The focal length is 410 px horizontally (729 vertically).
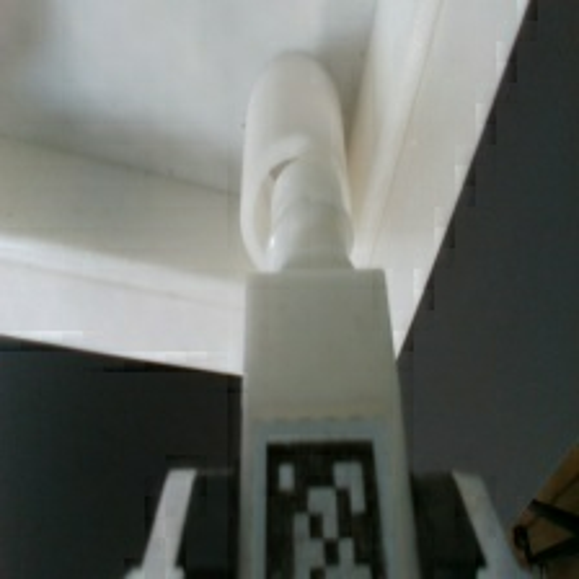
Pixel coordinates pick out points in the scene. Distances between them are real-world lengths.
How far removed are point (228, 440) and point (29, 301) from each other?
0.109 meters

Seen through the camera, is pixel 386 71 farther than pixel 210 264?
No

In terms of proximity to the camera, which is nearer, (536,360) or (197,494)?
(197,494)

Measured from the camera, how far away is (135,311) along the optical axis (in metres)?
0.135

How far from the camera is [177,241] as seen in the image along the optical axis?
0.133m

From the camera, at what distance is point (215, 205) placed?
5.66 inches

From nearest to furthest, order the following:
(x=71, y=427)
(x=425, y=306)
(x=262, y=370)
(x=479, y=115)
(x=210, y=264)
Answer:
1. (x=262, y=370)
2. (x=479, y=115)
3. (x=210, y=264)
4. (x=425, y=306)
5. (x=71, y=427)

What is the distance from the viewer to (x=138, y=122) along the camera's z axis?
0.442ft

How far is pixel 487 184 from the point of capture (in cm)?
15.5

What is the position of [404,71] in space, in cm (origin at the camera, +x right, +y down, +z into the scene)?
(2.8, -3.0, 10.3)

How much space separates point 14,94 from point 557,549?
6.231 ft

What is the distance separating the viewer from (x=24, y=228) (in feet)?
0.401

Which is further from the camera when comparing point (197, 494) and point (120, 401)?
point (120, 401)

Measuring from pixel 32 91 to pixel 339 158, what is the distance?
0.319ft

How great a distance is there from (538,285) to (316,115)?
12.2cm

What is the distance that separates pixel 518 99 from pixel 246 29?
0.306 feet

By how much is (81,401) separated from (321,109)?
148 millimetres

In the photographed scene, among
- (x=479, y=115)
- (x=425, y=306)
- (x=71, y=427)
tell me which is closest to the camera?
(x=479, y=115)

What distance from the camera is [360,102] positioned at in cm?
13.1

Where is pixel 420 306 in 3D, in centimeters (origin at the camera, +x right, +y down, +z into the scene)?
(5.6, 0.5, 18.1)

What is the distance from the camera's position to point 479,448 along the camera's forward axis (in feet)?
0.763

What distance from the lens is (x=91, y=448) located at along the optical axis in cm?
21.4

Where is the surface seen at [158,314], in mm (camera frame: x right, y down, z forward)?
(-45, 5, 136)
